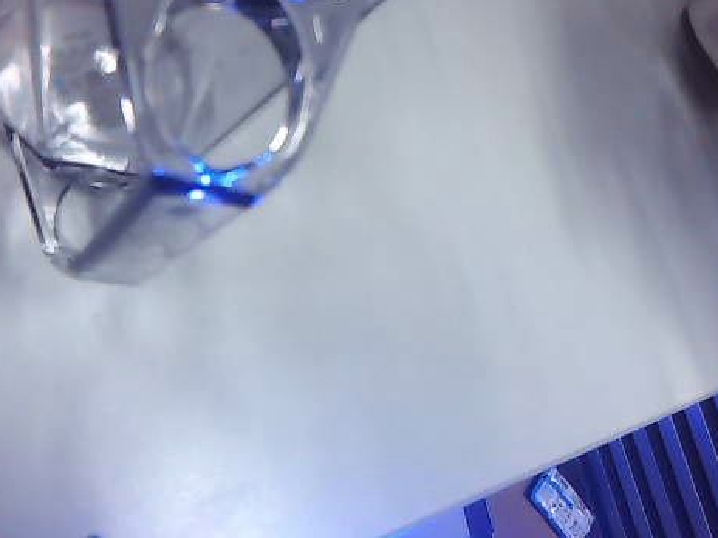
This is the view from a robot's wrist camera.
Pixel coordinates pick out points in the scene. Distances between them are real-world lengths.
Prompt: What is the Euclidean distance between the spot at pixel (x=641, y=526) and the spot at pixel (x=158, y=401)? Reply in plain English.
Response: ~42.2 inches

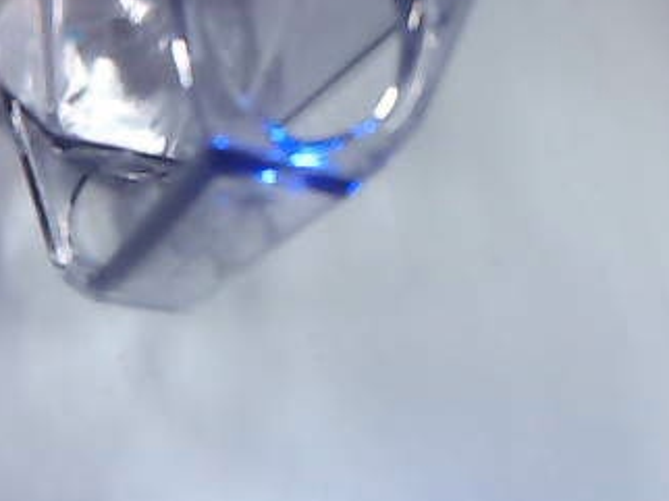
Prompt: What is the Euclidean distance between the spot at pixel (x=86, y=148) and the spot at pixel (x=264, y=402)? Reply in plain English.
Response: ~2.2 inches

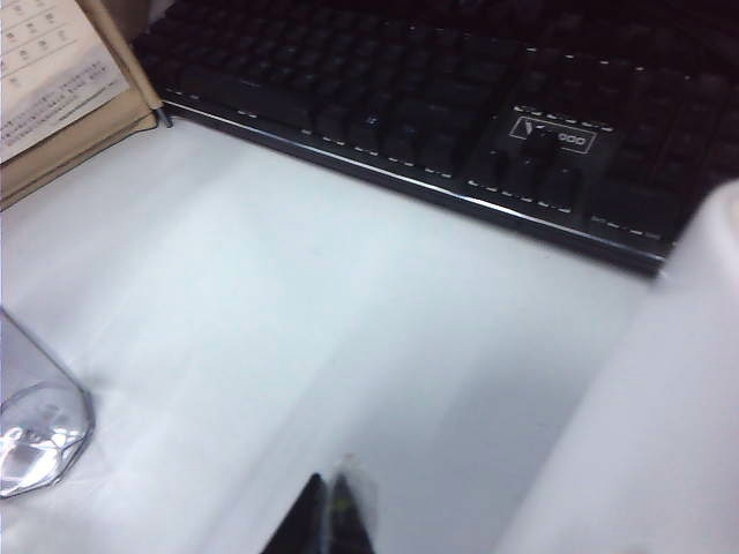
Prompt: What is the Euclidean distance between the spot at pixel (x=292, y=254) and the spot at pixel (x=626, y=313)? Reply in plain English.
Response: ~7.1 inches

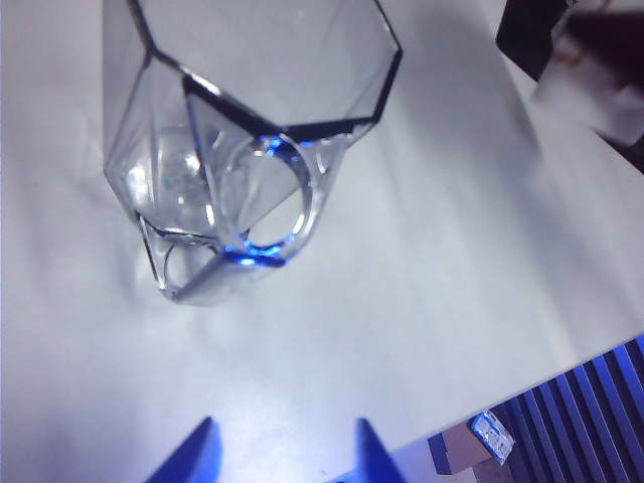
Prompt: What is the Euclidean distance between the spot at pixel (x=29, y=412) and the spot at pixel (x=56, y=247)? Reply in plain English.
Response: ~2.3 inches

